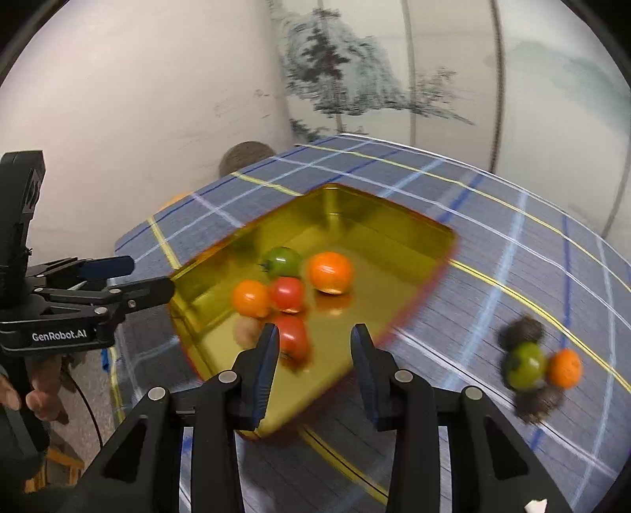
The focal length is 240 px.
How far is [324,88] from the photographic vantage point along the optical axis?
1.17 m

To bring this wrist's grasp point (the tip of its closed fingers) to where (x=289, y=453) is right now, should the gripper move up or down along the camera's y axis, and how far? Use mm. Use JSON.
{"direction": "down", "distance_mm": 91}

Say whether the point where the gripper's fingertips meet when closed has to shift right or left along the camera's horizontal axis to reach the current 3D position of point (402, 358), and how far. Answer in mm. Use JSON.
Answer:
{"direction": "right", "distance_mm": 69}

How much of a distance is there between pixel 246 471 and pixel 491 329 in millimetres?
232

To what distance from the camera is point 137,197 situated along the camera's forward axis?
1206mm

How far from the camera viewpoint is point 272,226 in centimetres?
26.7

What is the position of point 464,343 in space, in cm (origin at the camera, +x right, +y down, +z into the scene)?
(12.8, 6.4, 16.9)

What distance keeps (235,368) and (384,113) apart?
4.295 ft

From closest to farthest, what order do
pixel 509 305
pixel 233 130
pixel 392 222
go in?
pixel 509 305, pixel 392 222, pixel 233 130

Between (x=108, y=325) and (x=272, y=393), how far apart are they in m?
0.13

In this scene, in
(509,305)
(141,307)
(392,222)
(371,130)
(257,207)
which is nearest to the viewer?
(141,307)

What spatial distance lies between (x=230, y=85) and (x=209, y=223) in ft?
4.87

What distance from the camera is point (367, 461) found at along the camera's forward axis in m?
0.12

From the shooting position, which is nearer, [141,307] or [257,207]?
[141,307]

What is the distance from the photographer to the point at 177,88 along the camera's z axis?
1012mm

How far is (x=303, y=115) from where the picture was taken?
1.44 metres

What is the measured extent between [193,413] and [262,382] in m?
0.03

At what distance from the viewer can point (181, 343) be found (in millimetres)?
147

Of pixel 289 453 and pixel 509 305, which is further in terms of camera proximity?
pixel 509 305

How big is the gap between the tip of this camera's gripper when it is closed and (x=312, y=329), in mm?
76

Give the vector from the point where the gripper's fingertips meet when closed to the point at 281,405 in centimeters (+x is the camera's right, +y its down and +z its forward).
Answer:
(-2.4, 6.5, 2.9)

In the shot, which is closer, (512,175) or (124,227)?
(512,175)

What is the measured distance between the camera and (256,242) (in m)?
0.26

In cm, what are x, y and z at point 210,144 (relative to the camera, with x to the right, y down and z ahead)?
(-68.8, -82.7, 136.7)

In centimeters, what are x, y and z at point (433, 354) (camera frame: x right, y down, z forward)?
(9.7, 6.9, 16.9)

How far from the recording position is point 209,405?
0.06 meters

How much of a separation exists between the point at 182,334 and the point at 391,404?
6.42 inches
